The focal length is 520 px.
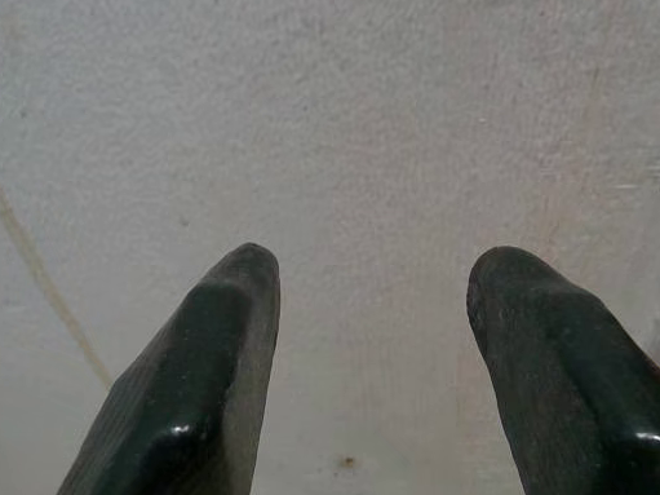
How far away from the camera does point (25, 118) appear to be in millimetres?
185

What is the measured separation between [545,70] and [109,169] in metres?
0.155

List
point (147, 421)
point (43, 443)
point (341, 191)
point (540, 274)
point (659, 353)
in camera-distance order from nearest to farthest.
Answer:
point (147, 421) → point (540, 274) → point (341, 191) → point (659, 353) → point (43, 443)

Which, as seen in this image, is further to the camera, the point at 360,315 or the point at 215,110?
the point at 360,315

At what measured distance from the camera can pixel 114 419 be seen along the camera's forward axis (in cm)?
6.0

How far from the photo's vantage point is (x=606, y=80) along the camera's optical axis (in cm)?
15.9

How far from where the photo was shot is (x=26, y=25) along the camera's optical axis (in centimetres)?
16.5

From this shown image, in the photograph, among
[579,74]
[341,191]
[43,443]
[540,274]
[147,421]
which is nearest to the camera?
[147,421]

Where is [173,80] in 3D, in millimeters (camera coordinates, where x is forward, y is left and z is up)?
(172, 52, 55)

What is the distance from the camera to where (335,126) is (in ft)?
0.581

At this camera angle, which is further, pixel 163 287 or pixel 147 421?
pixel 163 287

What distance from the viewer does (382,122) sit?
0.174 metres

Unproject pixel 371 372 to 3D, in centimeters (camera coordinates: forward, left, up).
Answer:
(25.6, -2.0, -6.1)

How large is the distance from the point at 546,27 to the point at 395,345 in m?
0.146

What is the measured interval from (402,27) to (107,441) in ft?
0.454

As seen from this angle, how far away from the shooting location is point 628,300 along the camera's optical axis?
21.2 centimetres

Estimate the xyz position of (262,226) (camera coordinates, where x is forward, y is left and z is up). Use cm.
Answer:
(20.6, 2.6, 0.8)

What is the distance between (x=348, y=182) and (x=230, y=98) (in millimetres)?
50

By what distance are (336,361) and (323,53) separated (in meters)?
0.146

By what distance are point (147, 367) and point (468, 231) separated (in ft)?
0.511

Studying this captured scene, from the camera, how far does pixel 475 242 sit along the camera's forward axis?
0.201 meters

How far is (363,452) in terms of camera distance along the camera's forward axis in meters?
0.300
